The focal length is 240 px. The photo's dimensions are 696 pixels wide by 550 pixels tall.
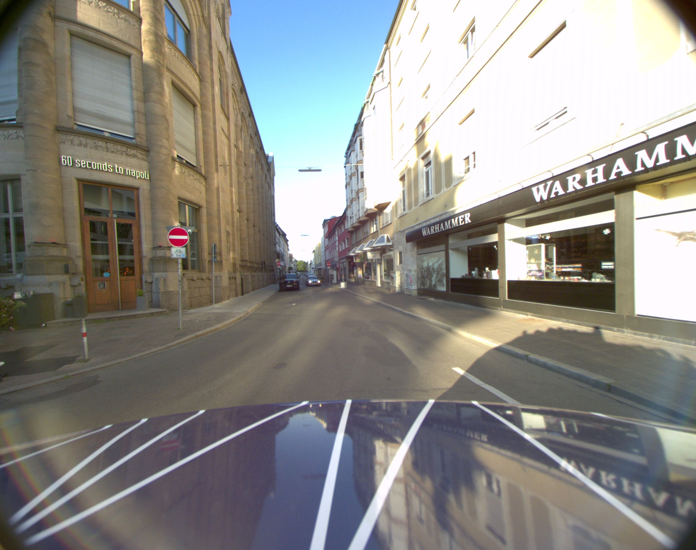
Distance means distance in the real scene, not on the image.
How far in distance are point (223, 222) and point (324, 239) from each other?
56.0 metres

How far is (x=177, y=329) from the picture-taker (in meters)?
8.07

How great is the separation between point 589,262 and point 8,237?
2272 centimetres

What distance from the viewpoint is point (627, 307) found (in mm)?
4995

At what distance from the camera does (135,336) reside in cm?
736

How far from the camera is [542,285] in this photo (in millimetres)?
7025

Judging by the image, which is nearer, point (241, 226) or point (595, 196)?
point (595, 196)

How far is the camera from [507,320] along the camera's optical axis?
25.2 ft

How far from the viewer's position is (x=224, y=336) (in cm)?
734

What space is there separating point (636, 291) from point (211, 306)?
1565 centimetres

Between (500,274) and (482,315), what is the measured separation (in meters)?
1.53

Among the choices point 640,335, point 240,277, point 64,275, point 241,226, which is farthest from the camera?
point 241,226

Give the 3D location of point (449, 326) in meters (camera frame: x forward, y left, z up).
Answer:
(7.31, -2.98, -1.47)

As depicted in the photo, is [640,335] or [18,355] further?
[18,355]

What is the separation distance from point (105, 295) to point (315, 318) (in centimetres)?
840

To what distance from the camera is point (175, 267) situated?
10.8 metres

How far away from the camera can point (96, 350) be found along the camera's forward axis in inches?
244

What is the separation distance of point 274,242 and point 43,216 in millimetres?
33662

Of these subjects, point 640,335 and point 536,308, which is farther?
point 536,308

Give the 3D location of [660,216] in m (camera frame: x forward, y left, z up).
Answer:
(4.48, -5.70, 1.13)

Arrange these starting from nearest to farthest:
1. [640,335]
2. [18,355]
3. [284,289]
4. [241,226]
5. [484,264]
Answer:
[640,335] → [18,355] → [484,264] → [241,226] → [284,289]

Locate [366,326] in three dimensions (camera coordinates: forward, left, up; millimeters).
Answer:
(7768, -548, -1566)

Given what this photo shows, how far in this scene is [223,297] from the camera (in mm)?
14066
